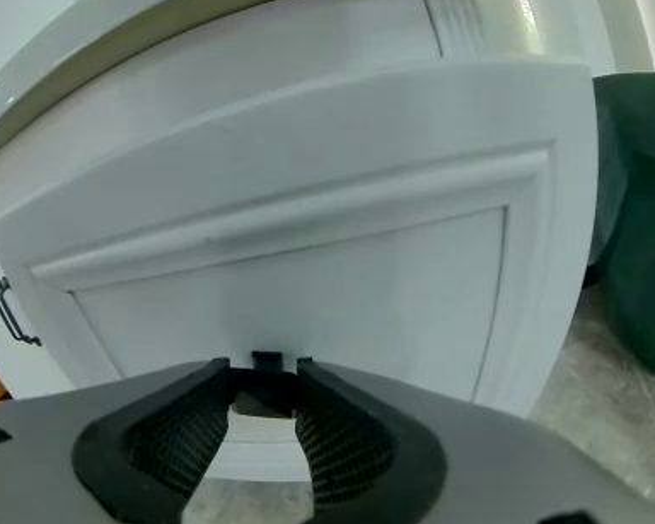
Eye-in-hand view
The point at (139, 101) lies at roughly 0.140 metres from the camera.
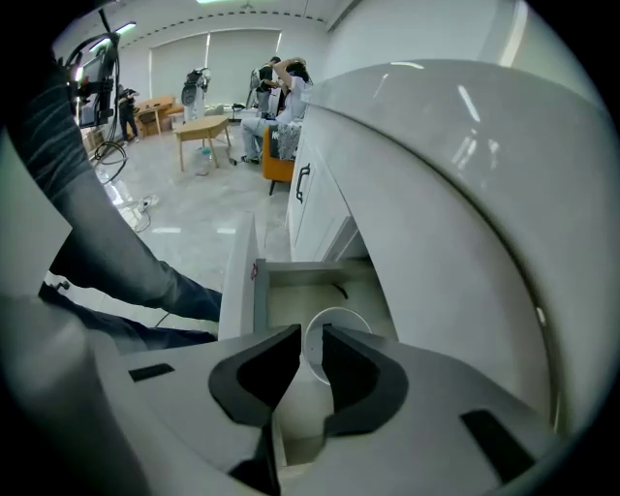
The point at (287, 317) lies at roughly 0.218 metres from the camera.
